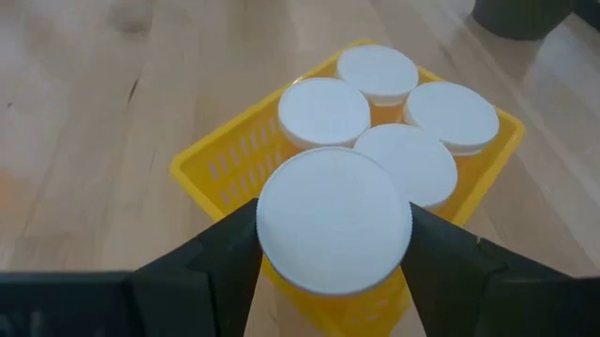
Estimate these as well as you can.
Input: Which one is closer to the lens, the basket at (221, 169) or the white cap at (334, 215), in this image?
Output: the white cap
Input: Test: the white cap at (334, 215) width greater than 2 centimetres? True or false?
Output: true
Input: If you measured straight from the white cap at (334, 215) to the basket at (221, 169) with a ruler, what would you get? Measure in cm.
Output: 8.7 centimetres
